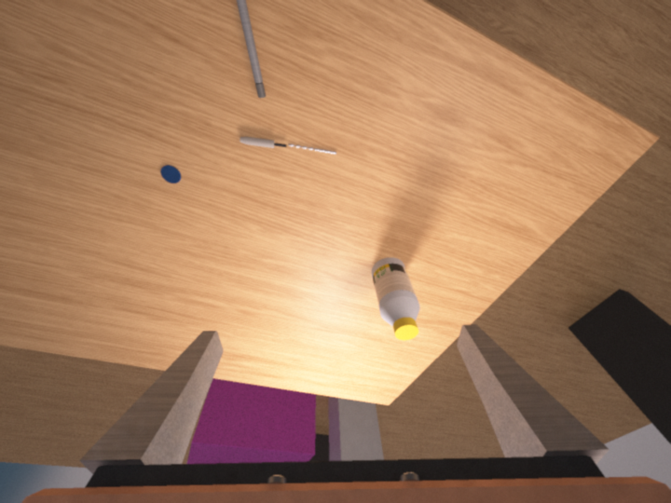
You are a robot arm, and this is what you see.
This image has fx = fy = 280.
The planar move that aligns the end effector with the drill bit located at (315, 149) is 0.024m to the left and 0.040m up.
For the plug located at (260, 142) versus the coin located at (171, 174), the item nearer the tool tip is the plug.
Before approaching the pen located at (251, 47), the arm must first move 0.081m to the left and 0.136m up.
For the fingertips to be even with the bottle located at (396, 297), the arm must advance 0.196m.
Given the surface at (359, 87) and the surface at (483, 193), the closer one to the gripper is the surface at (359, 87).
